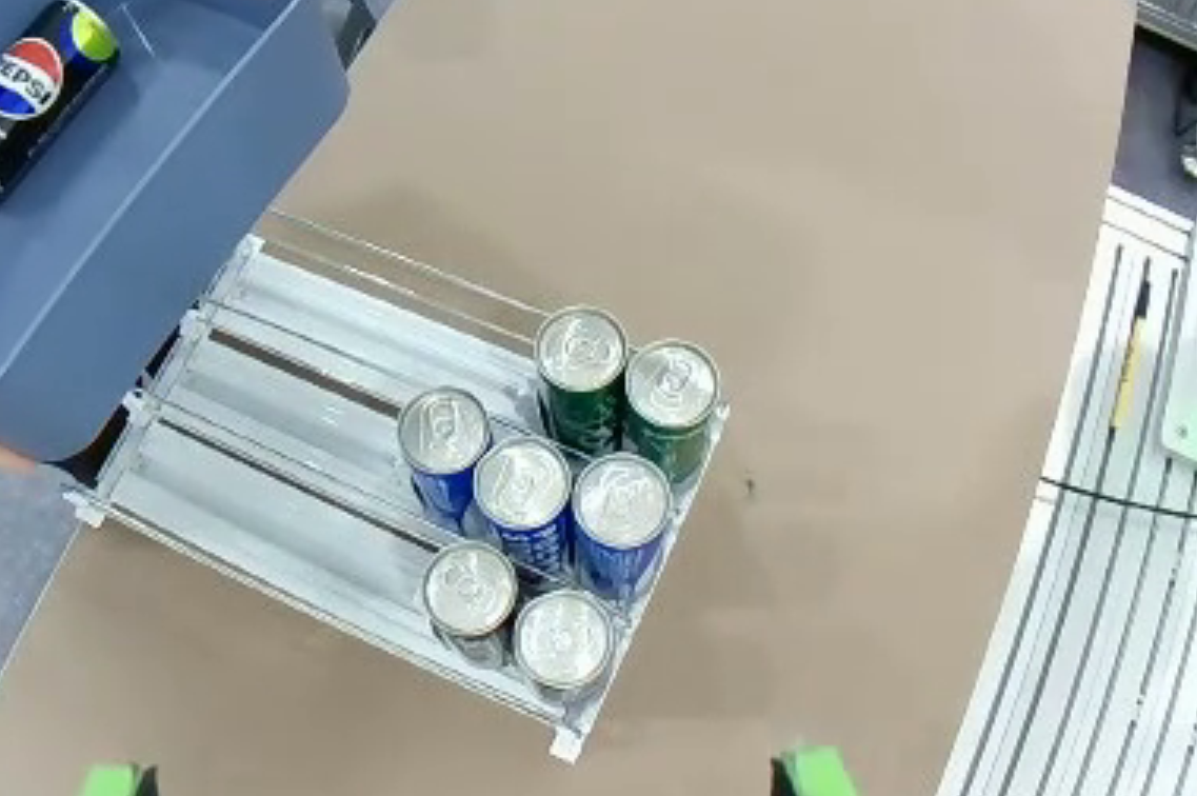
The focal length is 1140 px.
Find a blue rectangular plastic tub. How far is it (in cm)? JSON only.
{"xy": [187, 146], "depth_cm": 48.9}
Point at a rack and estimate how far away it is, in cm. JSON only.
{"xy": [257, 462], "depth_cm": 76.5}
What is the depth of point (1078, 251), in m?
0.767
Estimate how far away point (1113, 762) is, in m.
0.757
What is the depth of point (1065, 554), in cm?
82.4
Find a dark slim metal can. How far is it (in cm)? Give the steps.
Pixel: (671, 377)
Endpoints: (626, 413), (715, 413)
Size in pixels = 715 - 626 = 89 px
True size ~ 4.8 cm
Distance = focal length * true size / size in pixels = 1140 * 4.8 / 89 = 61.5 cm
